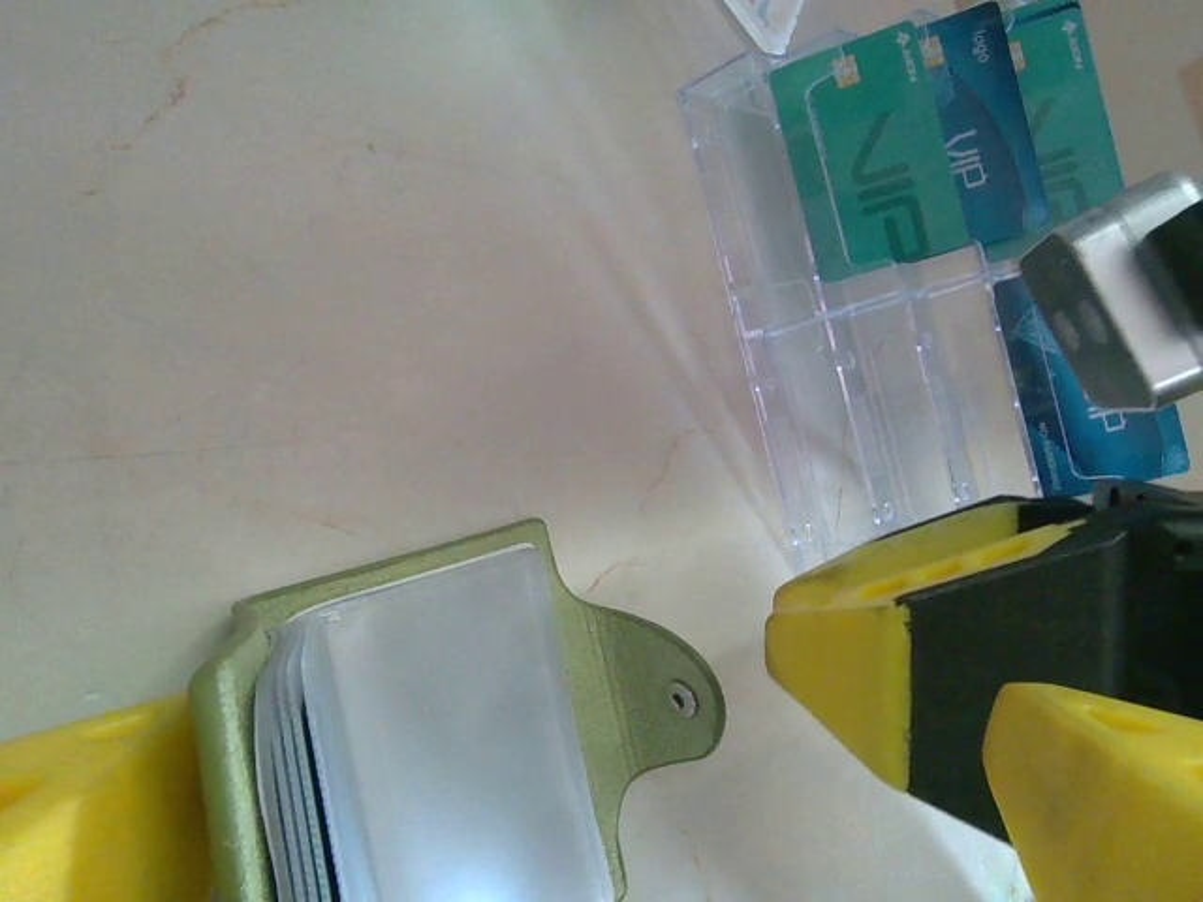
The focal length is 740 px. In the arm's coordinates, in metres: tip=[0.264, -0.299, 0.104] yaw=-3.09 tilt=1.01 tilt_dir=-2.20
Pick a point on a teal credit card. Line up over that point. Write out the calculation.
Teal credit card: at (858, 117)
Going straight down, the gripper lands at: (318, 699)
Offset right in the picture ≈ 0.163 m
Offset up in the picture ≈ 0.203 m
Picture right, in the arm's axes = (cos(yaw), sin(yaw)) = (cos(-3.09), sin(-3.09)) = (-0.999, -0.052)
Picture up, in the arm's axes = (-sin(yaw), cos(yaw)) = (0.052, -0.999)
Move = offset right * picture right + offset up * picture up = 0.163 * (-0.999, -0.052) + 0.203 * (0.052, -0.999) = (-0.152, -0.211) m
New position = tip + move = (0.264, -0.299) + (-0.152, -0.211) = (0.112, -0.510) m
Length of the move = sqrt((-0.152)^2 + (-0.211)^2) = 0.260 m
Already lined up (within 0.02 m)? 0.260 >= 0.02, so no
